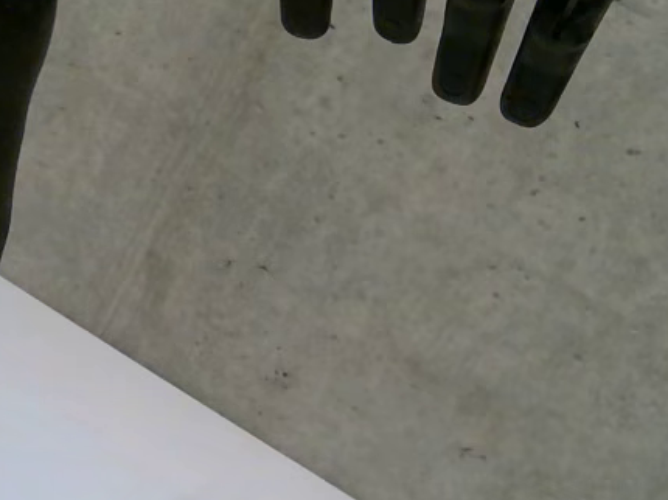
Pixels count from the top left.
What is the depth value of the spot at pixel <163, 434>?
[a] 56.9 cm
[b] 93.8 cm
[a]
Between the spot at pixel <311, 101> and the spot at pixel <163, 434>, how far is it?
[a] 24.6 cm
[b] 36.5 cm
[b]
Need depth of the spot at pixel <555, 412> from the camera.
[a] 150.2 cm
[b] 62.7 cm
[c] 97.1 cm
[b]
Compute the depth of the spot at pixel <173, 353> in camera coordinates.
[a] 129.1 cm
[b] 35.2 cm
[c] 67.4 cm
[d] 18.4 cm
[c]
Say the depth of the spot at pixel <101, 210>.
[a] 132.3 cm
[b] 67.7 cm
[b]
